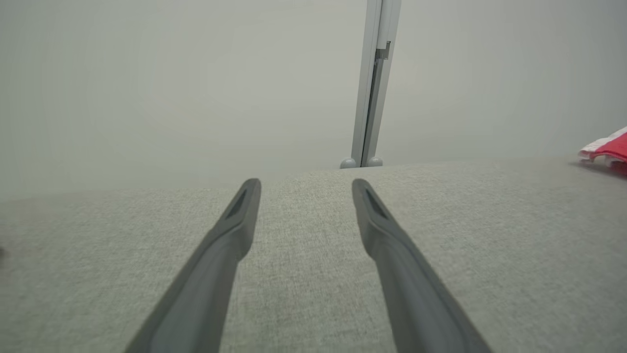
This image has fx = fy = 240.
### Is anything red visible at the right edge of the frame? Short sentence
Yes, there's a red and white item partly in view at the right edge.

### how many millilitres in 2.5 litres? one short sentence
2.5 litres is 2500 millilitres.

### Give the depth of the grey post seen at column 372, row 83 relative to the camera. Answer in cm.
53.2

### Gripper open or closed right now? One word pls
Open

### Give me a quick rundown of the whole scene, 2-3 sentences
Two dark grey gripper fingers reach in from the bottom over a mostly bare, light grey speckled surface. Behind it is a plain pale backdrop with a metal upright post standing a bit right of center. A red and white item pokes in at the right edge, and a small dark bit of something shows at the left edge.

